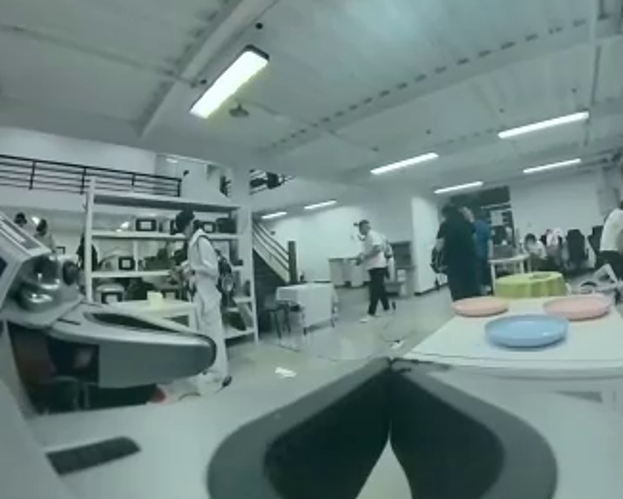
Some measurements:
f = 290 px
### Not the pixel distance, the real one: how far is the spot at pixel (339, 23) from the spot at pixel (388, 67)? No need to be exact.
roughly 0.8 metres

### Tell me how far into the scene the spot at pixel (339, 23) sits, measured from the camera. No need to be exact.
roughly 2.0 metres

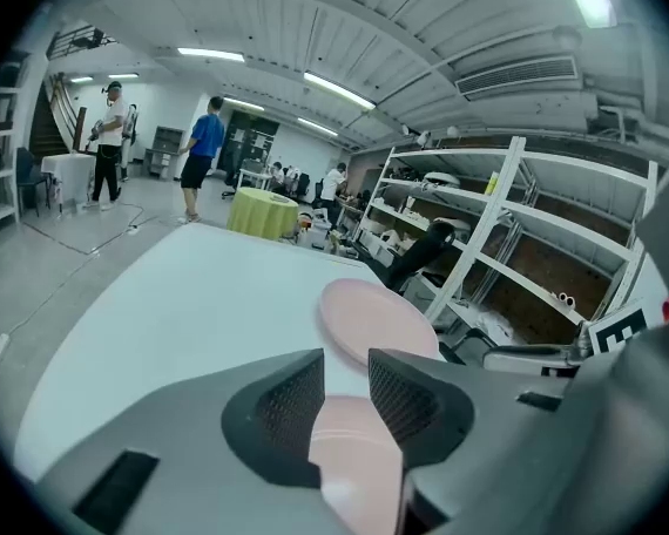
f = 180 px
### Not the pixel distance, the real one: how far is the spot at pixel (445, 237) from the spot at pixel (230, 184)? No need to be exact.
roughly 4.6 metres

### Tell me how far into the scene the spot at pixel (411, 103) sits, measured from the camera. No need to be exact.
roughly 2.2 metres

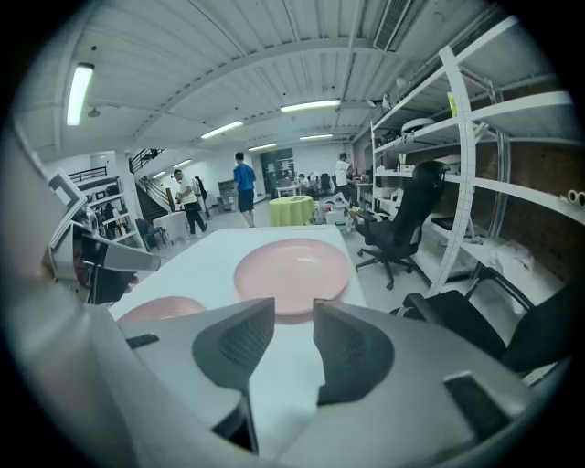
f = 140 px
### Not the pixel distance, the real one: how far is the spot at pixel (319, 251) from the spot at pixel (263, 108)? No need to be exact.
roughly 4.0 metres

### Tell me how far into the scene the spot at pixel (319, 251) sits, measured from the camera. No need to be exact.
roughly 0.4 metres

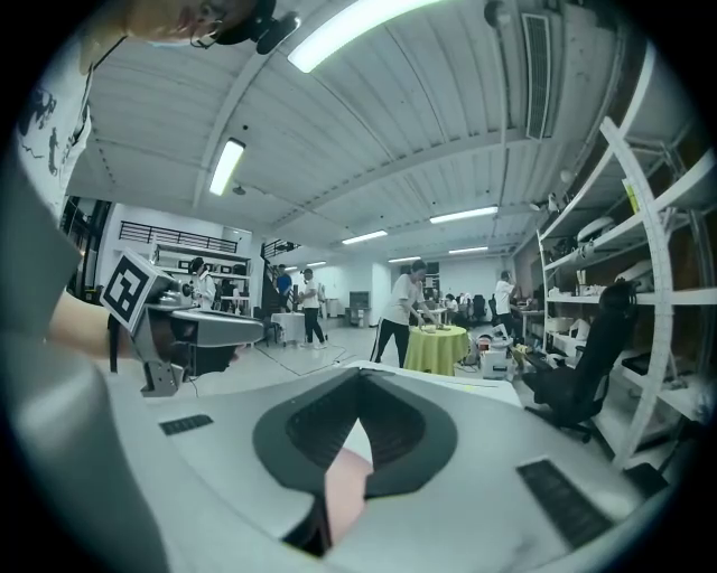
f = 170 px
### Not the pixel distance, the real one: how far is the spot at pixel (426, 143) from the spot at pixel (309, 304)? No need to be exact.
roughly 3.4 metres

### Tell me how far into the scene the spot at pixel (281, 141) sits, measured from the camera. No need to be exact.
roughly 1.6 metres

